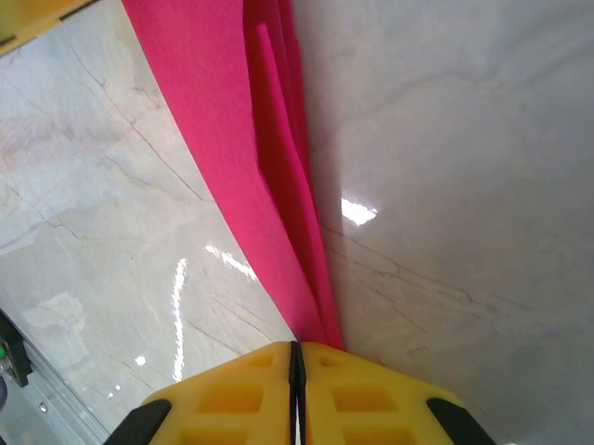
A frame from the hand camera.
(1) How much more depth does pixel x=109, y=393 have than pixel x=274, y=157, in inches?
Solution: 5.3
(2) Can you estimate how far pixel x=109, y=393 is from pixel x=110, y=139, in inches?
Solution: 6.4
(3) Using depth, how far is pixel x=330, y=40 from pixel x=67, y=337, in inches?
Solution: 9.1
